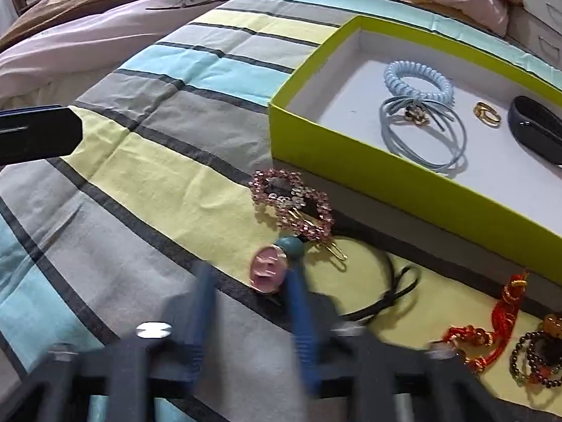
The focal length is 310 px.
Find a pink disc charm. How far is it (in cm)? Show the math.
Location: (267, 268)
Opposite edges: (260, 292), (275, 245)
Size in pixels = sqrt((275 - 260)^2 + (292 - 245)^2) = 49 px
Physical size ≈ 1.9 cm
Distance = focal length * physical size / size in pixels = 310 * 1.9 / 49 = 12.0 cm
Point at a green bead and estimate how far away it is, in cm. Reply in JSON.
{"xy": [293, 247], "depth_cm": 12.6}
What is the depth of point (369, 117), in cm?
17.7
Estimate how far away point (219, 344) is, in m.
0.112
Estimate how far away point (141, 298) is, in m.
0.127
